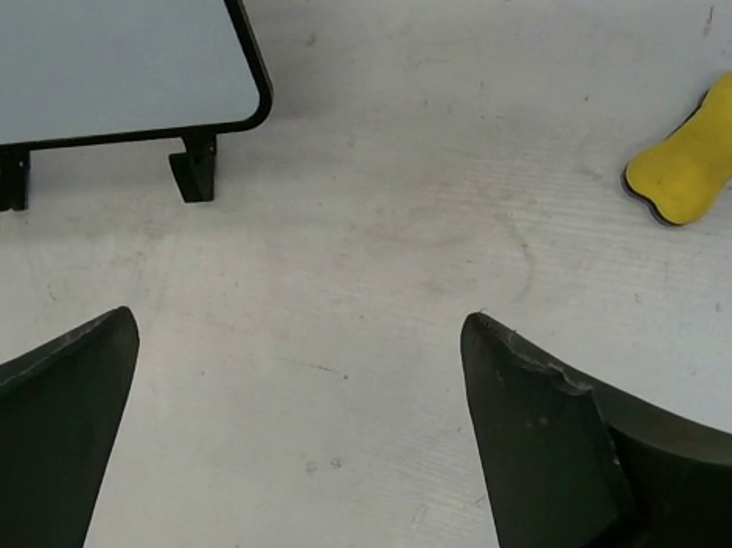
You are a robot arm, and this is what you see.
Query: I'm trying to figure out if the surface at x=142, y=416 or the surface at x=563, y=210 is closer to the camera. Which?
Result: the surface at x=563, y=210
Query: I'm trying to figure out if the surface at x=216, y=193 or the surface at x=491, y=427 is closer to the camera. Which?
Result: the surface at x=491, y=427
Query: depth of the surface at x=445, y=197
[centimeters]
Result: approx. 33.4 centimetres
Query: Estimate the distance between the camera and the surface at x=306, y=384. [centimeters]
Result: approx. 35.1 centimetres
